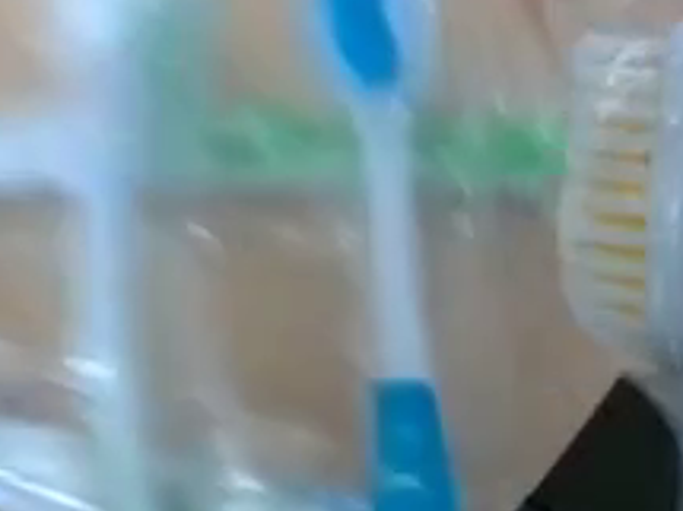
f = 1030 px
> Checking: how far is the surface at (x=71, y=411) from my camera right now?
15.3 centimeters
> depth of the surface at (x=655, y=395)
9.5 centimeters
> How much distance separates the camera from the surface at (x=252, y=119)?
14.4 centimeters
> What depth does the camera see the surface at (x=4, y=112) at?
15.3 centimeters
